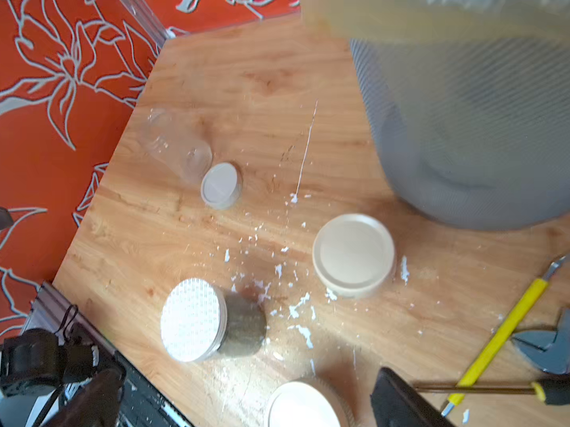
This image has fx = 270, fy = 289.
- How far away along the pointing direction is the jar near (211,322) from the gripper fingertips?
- 0.152 m
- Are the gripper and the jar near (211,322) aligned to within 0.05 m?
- No
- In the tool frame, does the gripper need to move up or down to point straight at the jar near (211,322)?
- Down
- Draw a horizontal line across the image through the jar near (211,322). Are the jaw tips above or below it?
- Below
